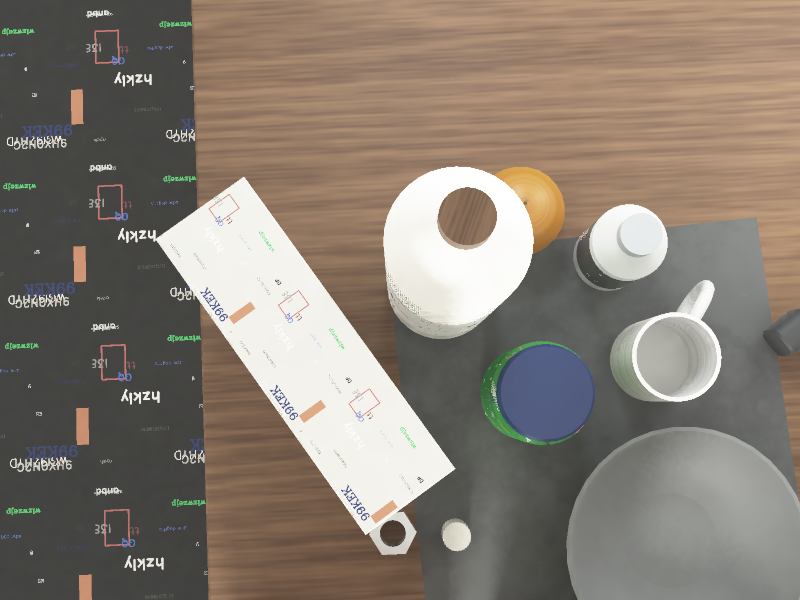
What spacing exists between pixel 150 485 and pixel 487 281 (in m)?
1.31

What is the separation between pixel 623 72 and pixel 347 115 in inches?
9.17

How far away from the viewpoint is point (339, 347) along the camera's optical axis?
1.771ft

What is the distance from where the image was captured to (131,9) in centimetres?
181.9

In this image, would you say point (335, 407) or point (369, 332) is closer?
point (335, 407)

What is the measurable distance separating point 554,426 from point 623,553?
0.17 m

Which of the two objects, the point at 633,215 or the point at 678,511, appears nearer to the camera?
the point at 633,215

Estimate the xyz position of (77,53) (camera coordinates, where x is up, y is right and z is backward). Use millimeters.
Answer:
(444, -580, -1810)

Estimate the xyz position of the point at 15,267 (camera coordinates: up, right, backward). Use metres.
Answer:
(0.057, -0.677, -1.772)

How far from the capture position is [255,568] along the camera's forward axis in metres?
0.80

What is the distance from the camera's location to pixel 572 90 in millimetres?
837

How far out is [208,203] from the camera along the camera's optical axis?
54.7 centimetres

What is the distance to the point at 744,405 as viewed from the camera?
2.664 feet

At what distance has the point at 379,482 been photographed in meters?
0.53

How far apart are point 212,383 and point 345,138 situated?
8.99 inches

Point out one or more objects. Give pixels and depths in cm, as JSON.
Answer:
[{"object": "bottle", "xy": [454, 250], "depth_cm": 53.1}]

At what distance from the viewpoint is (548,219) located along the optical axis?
76.7cm

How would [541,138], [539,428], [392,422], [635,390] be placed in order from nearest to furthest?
[392,422] < [539,428] < [635,390] < [541,138]
